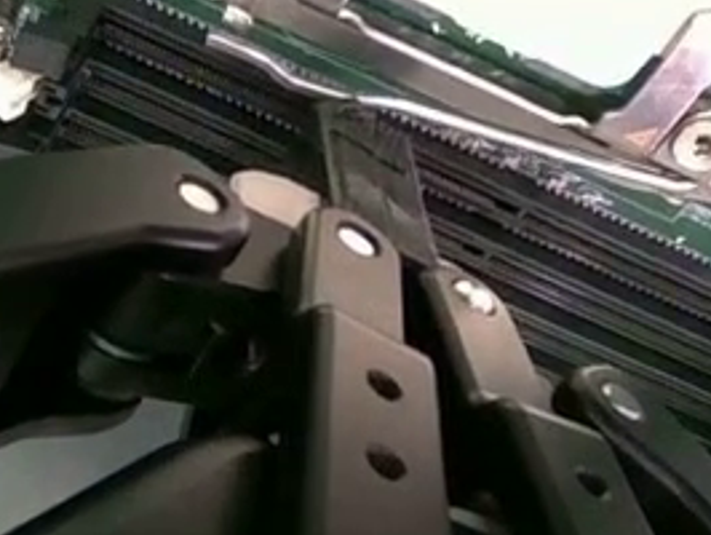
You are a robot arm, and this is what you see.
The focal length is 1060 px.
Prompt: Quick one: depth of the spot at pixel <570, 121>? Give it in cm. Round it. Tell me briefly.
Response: 15 centimetres.

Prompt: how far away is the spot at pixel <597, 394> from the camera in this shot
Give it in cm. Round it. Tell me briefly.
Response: It's about 12 centimetres away.

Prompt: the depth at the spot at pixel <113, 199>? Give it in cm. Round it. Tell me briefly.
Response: Roughly 10 centimetres from the viewpoint.

